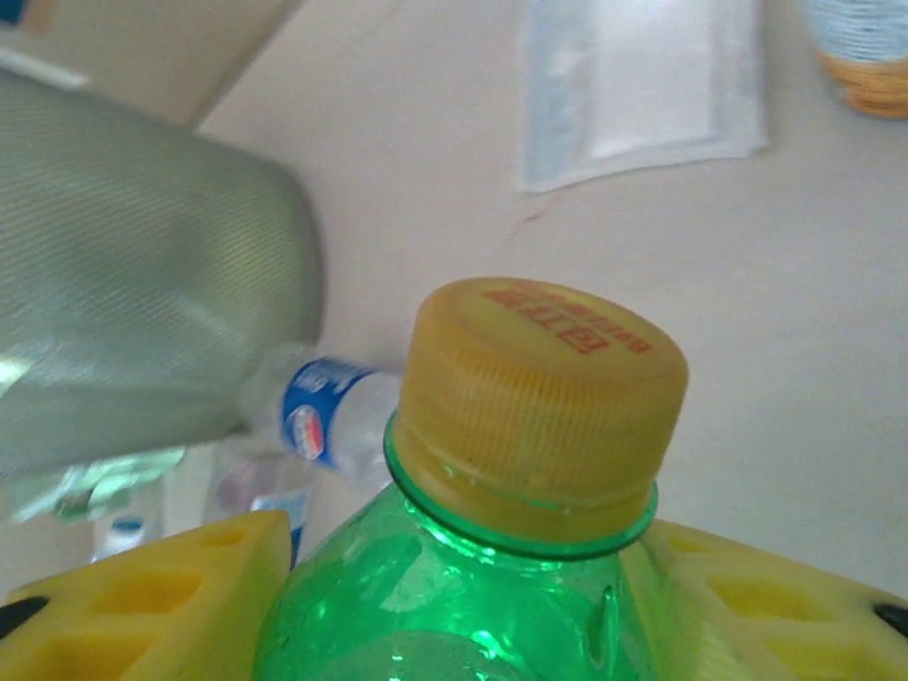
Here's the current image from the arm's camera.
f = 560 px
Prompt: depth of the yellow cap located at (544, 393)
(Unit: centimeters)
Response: 6.2 centimeters

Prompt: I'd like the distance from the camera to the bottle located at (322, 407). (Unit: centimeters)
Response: 27.3 centimeters

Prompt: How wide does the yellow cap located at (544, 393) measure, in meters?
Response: 0.034 meters

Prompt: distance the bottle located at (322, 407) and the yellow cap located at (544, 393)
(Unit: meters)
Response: 0.225 meters

